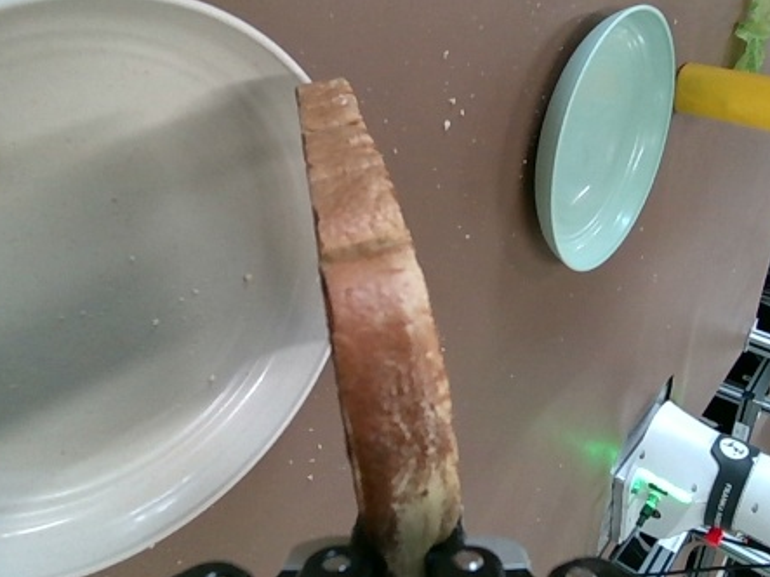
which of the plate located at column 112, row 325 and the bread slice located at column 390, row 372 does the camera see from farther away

the plate

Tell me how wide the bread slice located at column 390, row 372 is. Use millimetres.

17mm

